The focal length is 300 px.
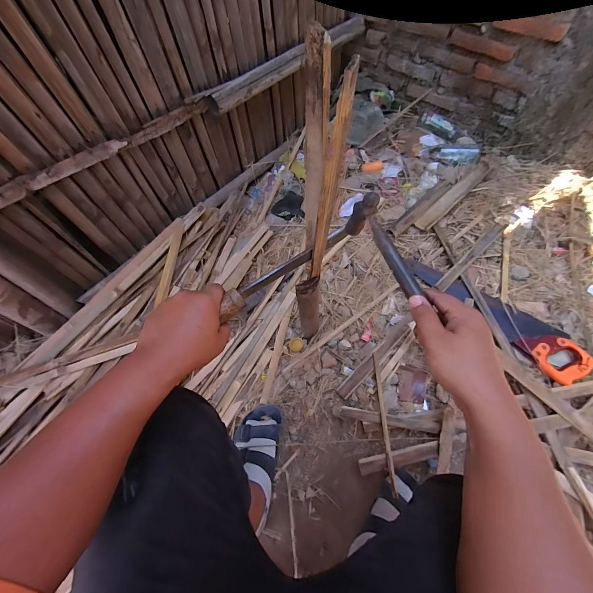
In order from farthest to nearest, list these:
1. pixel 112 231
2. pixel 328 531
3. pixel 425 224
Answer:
pixel 425 224
pixel 112 231
pixel 328 531

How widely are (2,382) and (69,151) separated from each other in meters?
0.576

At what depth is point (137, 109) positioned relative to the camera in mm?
749

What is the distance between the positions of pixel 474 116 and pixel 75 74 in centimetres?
128.2

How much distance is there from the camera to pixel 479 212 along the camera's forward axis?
0.996 meters

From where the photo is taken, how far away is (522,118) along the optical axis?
105.8 centimetres

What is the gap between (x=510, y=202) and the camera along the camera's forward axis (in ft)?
3.306

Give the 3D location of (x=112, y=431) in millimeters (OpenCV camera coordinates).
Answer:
(-166, 121, 271)

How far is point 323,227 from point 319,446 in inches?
22.78

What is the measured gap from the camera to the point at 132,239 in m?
0.907

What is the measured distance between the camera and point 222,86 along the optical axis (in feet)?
2.859

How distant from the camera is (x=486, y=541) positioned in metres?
0.259

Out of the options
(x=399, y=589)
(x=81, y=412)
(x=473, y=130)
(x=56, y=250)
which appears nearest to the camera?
(x=81, y=412)

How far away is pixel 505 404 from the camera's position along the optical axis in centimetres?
27.2

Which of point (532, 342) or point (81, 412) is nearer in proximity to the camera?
point (81, 412)

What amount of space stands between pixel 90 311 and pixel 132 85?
577 millimetres

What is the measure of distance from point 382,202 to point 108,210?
855mm

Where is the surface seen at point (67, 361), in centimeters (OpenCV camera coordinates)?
(-58.2, 16.5, 76.4)

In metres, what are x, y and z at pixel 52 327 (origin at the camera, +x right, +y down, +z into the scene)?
(-0.668, 0.085, 0.823)

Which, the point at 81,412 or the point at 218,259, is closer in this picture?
the point at 81,412

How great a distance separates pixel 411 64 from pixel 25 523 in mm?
1584

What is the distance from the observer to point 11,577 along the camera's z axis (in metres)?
0.216

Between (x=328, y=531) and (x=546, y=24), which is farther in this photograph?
(x=546, y=24)
